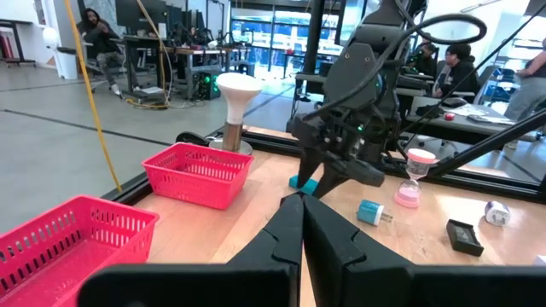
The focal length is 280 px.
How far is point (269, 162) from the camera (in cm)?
61.7
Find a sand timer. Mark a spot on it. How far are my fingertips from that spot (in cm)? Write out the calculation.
Where the fingertips would meet: pixel (300, 204), depth ~ 11.0 cm
Sand timer: pixel (421, 158), depth ~ 46.3 cm
Forward = object depth - fingertip depth = 46.3 - 11.0 = 35.3 cm
Right of the fingertips ~ 23.7 cm
Down from the fingertips ~ -1.6 cm
Straight-line distance = sqrt(forward**2 + right**2 + down**2) = sqrt(35.3**2 + 23.7**2 + (-1.6)**2) = 42.5 cm
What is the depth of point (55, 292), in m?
0.266
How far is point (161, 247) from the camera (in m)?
0.339
